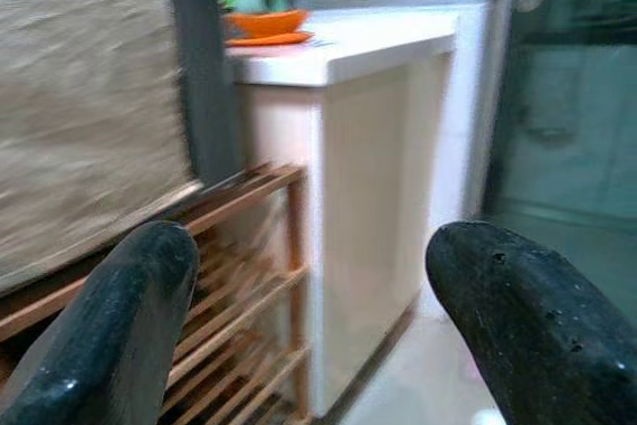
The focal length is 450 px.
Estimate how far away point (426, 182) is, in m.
1.07
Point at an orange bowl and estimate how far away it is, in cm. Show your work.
Location: (263, 25)
Edge pixels: (234, 26), (302, 22)
Size in the image = sqrt((302 - 234)^2 + (26 - 22)^2) = 68 px
True size ≈ 14.1 cm
Distance from the camera = focal length * true size / size in the image = 450 * 14.1 / 68 = 93.3 cm
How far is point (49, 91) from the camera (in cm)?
37.6
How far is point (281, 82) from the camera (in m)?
0.66
